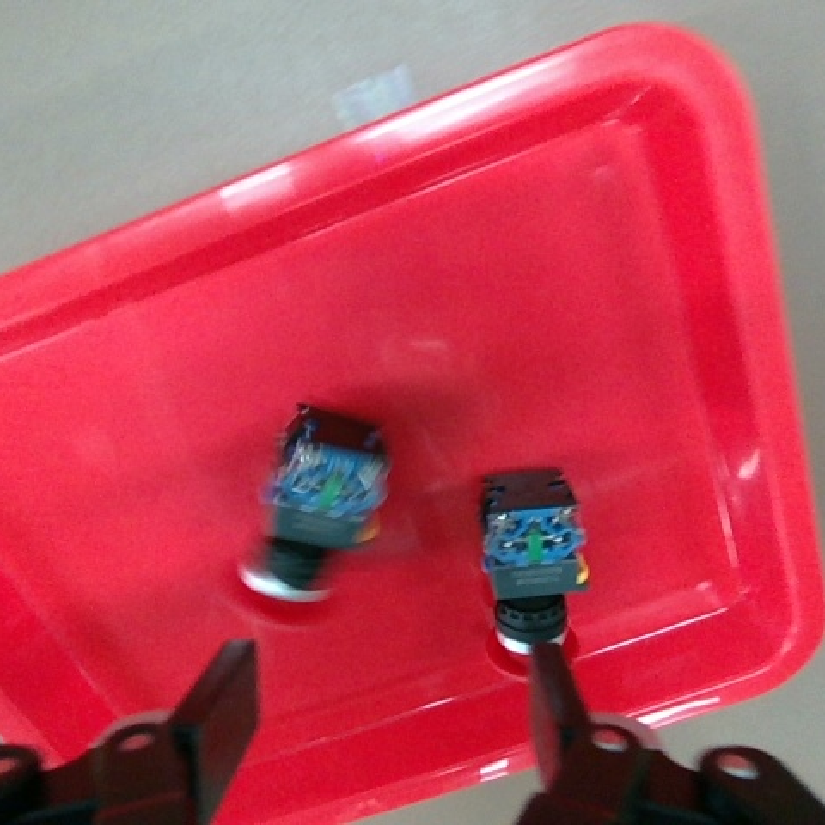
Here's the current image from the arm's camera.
**Self-check: in my camera frame, up or down to aim at the red tray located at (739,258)?**
Camera frame says up.

**The red tray is on the left or the right of the end effector?**
I'd say right.

**From the tips of the fingers, how far forward along the approach axis is the red tray in millimetres?**
Approx. 58 mm.

